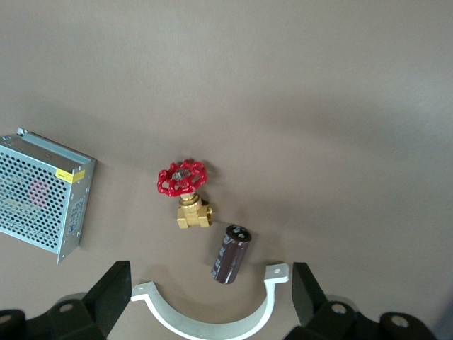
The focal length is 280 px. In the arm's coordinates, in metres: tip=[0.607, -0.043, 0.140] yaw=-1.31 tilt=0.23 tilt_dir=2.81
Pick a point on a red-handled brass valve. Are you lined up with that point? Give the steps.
Red-handled brass valve: at (186, 193)
Spot straight below the gripper: (236, 193)
Error right in the picture ≈ -0.041 m
Error up in the picture ≈ 0.015 m
Picture right, in the arm's axes = (cos(yaw), sin(yaw)) = (cos(-1.31), sin(-1.31)) = (0.258, -0.966)
Picture up, in the arm's axes = (-sin(yaw), cos(yaw)) = (0.966, 0.258)
Move = error right × picture right + error up × picture up = -0.041 × (0.258, -0.966) + 0.015 × (0.966, 0.258) = (0.004, 0.043) m
New position = tip + move = (0.607, -0.043) + (0.004, 0.043) = (0.611, 0.000) m
Distance to move = √(0.004² + 0.043²) = 0.043 m
Lined up (within 0.02 m)? 0.043 ≥ 0.02, so no
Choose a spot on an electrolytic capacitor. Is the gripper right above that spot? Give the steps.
Electrolytic capacitor: at (230, 254)
Spot straight below the gripper: (236, 193)
Error right in the picture ≈ -0.005 m
Error up in the picture ≈ -0.061 m
Picture right, in the arm's axes = (cos(yaw), sin(yaw)) = (cos(-1.31), sin(-1.31)) = (0.258, -0.966)
Picture up, in the arm's axes = (-sin(yaw), cos(yaw)) = (0.966, 0.258)
Move = error right × picture right + error up × picture up = -0.005 × (0.258, -0.966) + (-0.061) × (0.966, 0.258) = (-0.060, -0.011) m
New position = tip + move = (0.607, -0.043) + (-0.060, -0.011) = (0.547, -0.054) m
Distance to move = √((-0.060)² + (-0.011)²) = 0.061 m
Lined up (within 0.02 m)? 0.061 ≥ 0.02, so no
